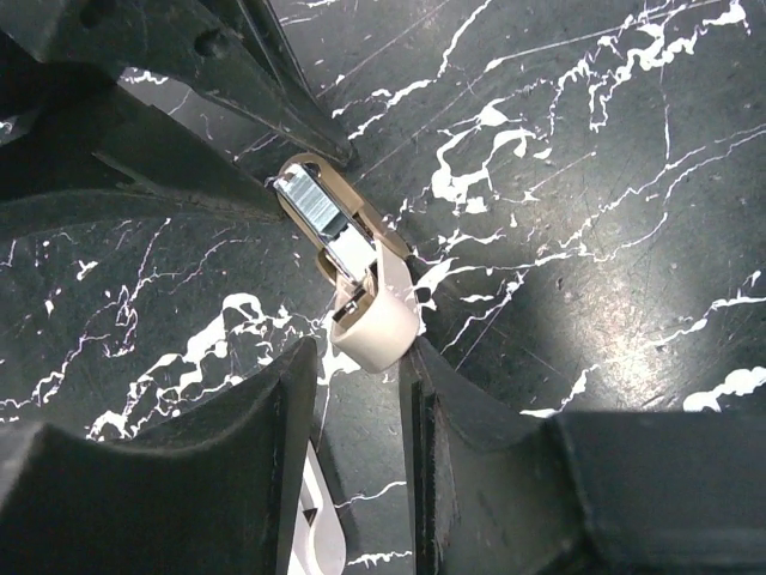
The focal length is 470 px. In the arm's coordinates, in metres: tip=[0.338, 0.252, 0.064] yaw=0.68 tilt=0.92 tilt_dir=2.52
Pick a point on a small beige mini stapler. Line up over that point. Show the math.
Small beige mini stapler: at (376, 320)
Spot straight below the gripper: (358, 344)
Error right in the image ≈ 0.014 m
Error up in the image ≈ 0.009 m
Image right, in the arm's axes = (cos(yaw), sin(yaw)) = (cos(0.68), sin(0.68)) = (0.778, 0.629)
Image up, in the arm's axes = (-sin(yaw), cos(yaw)) = (-0.629, 0.778)
Move = error right · image right + error up · image up = 0.014 · (0.778, 0.629) + 0.009 · (-0.629, 0.778) = (0.005, 0.016) m
New position = tip + move = (0.338, 0.252) + (0.005, 0.016) = (0.343, 0.268) m
Length of the move = √(0.005² + 0.016²) = 0.017 m
Lined up before moving (within 0.02 m)? 0.017 < 0.02, so yes
